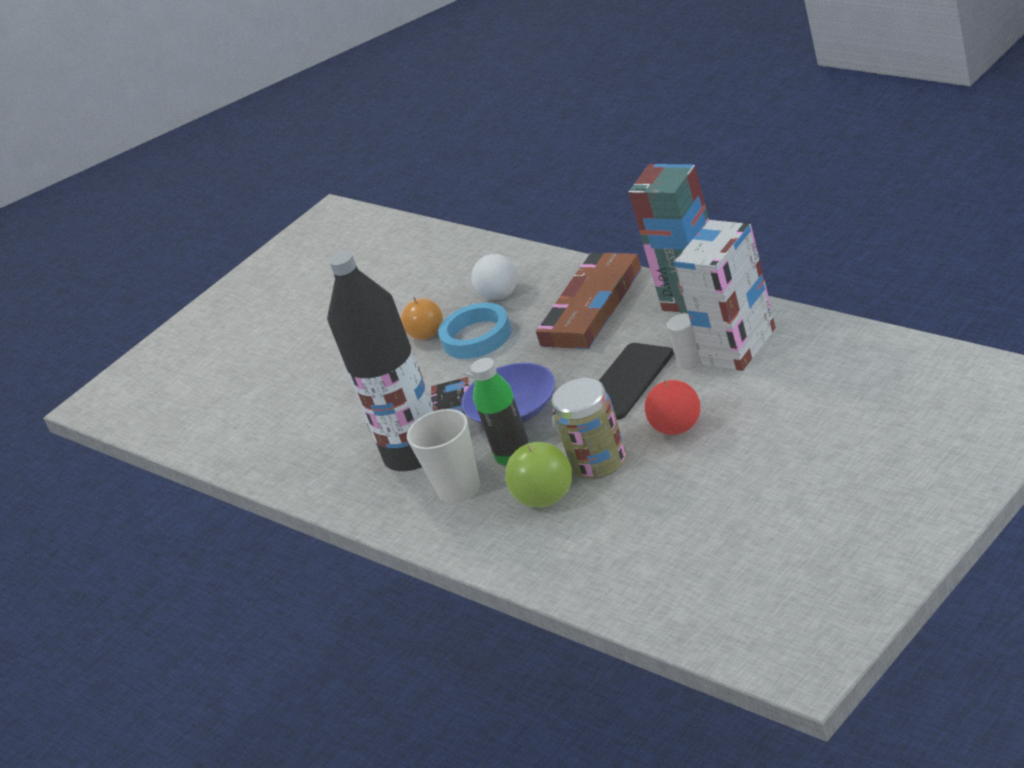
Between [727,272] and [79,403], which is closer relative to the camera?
[727,272]

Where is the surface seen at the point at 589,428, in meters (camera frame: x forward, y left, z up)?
(2.505, -0.095, -0.055)

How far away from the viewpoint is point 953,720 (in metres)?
2.934

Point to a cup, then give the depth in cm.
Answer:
(446, 454), 253.8 cm

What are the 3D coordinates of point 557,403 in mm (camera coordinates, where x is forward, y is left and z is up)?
(2514, -56, -24)

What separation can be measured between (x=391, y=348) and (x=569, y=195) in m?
1.917

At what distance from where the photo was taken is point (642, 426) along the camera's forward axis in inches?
103.06

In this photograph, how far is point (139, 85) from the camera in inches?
203.90

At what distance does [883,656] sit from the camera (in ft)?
7.172

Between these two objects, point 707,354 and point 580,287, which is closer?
point 707,354

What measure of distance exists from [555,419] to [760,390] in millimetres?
280

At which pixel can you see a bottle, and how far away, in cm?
(377,360), 257.7 cm

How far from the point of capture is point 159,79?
519.4cm

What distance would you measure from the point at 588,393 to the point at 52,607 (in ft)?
5.251

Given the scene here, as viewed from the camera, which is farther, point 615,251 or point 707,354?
point 615,251

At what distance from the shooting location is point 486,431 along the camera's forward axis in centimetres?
260.9

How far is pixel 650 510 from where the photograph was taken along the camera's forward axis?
2.478 metres

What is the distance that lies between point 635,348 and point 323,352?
494 mm

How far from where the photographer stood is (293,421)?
2847 mm
